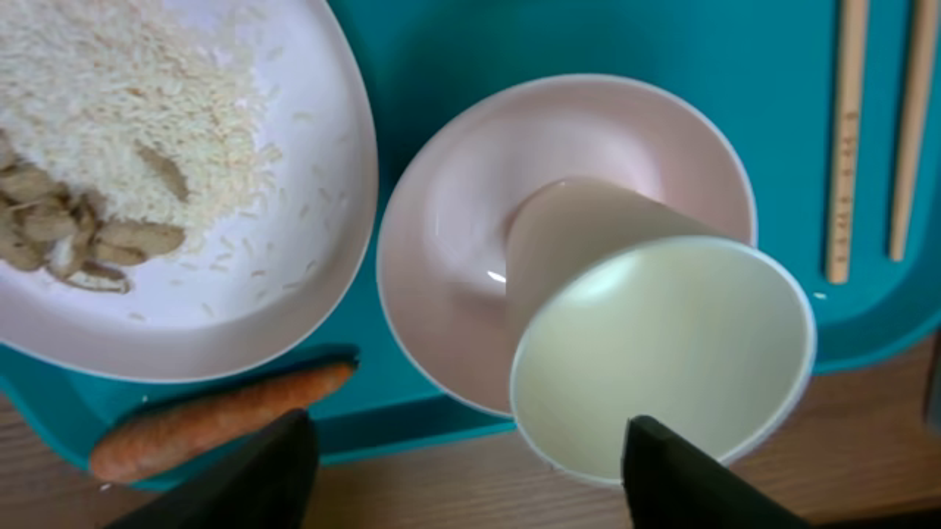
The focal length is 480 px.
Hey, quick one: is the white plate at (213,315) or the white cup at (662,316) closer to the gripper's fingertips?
The white cup.

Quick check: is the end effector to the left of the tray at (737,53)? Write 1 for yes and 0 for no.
1

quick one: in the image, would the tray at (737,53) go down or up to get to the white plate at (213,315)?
Down.

